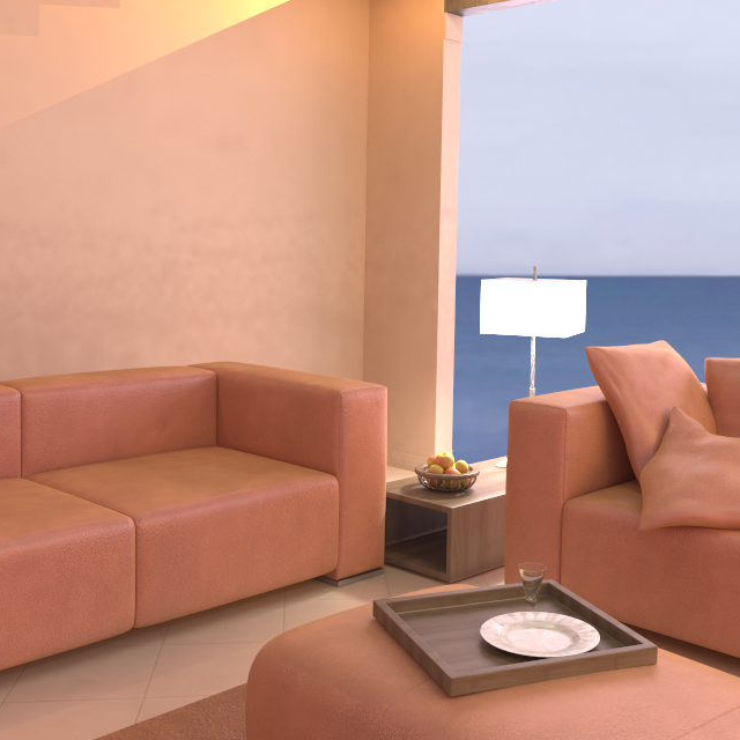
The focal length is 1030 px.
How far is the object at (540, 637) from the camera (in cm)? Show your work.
Edges: (480, 629), (600, 638)
Real size ~ 24.2 cm
Size in the image = sqrt((600 - 480)**2 + (638 - 629)**2) = 120 px
Distance = focal length * real size / size in the image = 1030 * 24.2 / 120 = 207.7 cm
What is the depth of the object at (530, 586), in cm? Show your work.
Edges: (542, 563), (531, 606)
Real size ~ 9.6 cm
Size in the image = sqrt((542 - 531)**2 + (606 - 563)**2) = 44 px
Distance = focal length * real size / size in the image = 1030 * 9.6 / 44 = 224.7 cm
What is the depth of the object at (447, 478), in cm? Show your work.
Edges: (414, 470), (479, 474)
Real size ~ 23.3 cm
Size in the image = sqrt((479 - 414)**2 + (474 - 470)**2) = 65 px
Distance = focal length * real size / size in the image = 1030 * 23.3 / 65 = 369.2 cm
